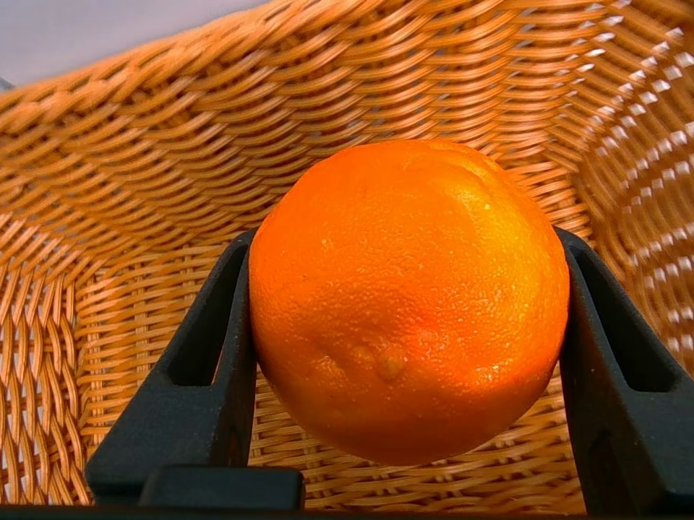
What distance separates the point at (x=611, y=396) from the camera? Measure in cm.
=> 8.2 centimeters.
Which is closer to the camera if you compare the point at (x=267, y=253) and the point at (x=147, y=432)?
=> The point at (x=147, y=432).
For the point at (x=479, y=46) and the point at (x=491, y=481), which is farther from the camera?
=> The point at (x=491, y=481).
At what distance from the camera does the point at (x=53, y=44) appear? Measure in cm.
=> 15.0 centimeters.
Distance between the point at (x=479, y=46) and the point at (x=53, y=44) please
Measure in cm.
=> 13.4 centimeters.
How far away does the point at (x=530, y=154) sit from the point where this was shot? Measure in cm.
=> 19.0 centimeters.
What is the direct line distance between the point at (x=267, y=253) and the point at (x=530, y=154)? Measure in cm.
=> 13.6 centimeters.
